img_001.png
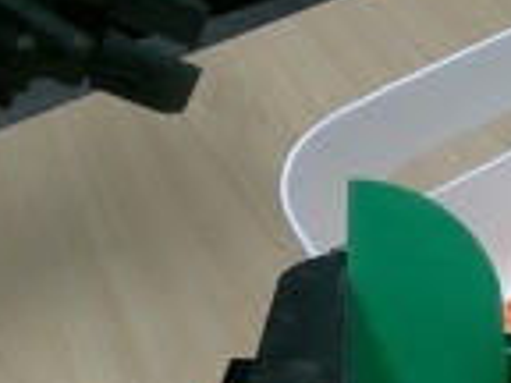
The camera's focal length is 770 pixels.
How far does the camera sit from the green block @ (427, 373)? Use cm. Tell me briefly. 8.8 cm.
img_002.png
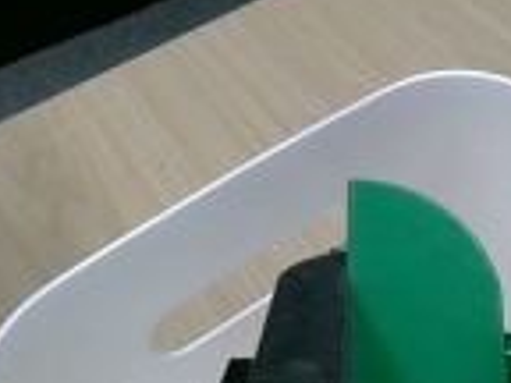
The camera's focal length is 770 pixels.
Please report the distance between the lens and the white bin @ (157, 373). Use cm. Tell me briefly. Roughly 25.3 cm.
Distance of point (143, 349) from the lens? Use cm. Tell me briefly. 24.2 cm, roughly.
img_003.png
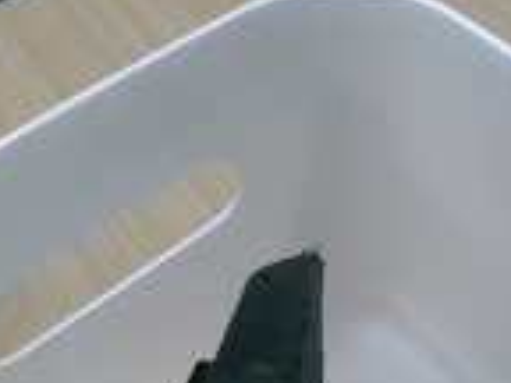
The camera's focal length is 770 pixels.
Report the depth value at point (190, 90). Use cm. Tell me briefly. Estimated at 18.2 cm.
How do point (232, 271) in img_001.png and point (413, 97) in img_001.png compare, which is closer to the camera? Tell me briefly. That's point (413, 97) in img_001.png.
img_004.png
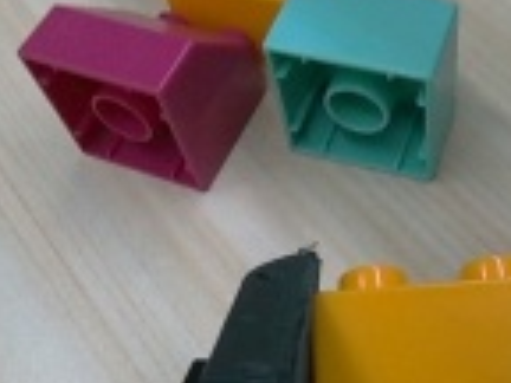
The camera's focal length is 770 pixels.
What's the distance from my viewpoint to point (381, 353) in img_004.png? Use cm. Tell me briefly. The camera is 8.7 cm from point (381, 353) in img_004.png.
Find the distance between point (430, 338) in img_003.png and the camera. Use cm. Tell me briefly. The depth is 26.3 cm.
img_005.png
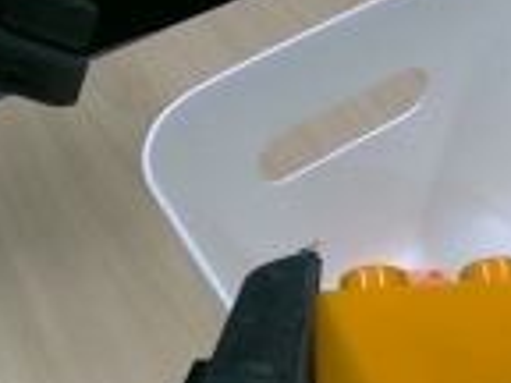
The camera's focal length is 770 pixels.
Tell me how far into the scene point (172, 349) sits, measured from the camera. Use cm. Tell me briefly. Around 37.9 cm.
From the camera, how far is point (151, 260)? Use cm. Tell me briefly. Approximately 42.0 cm.
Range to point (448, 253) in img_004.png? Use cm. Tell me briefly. Its depth is about 14.6 cm.
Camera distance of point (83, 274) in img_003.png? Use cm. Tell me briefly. Maybe 32.4 cm.
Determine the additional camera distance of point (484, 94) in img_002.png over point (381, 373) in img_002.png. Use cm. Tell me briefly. Just about 14.4 cm.
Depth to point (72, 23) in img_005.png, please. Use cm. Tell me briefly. Estimated at 39.6 cm.
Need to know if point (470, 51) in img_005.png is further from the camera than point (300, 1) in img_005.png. no
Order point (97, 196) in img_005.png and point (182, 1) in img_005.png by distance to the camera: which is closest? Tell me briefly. Point (97, 196) in img_005.png.
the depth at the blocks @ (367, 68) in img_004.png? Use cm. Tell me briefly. 13.5 cm, roughly.
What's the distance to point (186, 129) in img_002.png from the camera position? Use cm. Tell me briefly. Roughly 45.1 cm.
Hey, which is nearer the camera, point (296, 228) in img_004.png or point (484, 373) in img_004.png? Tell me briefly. Closer: point (484, 373) in img_004.png
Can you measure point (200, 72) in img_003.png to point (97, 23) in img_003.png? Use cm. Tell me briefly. Estimated: 24.7 cm.
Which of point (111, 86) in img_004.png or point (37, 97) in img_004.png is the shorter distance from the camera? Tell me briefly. Closer: point (111, 86) in img_004.png
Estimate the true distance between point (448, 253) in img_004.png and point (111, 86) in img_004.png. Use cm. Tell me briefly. About 7.2 cm apart.
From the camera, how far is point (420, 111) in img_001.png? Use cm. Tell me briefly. Estimated at 26.9 cm.
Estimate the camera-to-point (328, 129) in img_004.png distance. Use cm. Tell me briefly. Close to 16.3 cm.
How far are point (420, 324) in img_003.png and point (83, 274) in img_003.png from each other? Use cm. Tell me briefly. 14.0 cm or so.
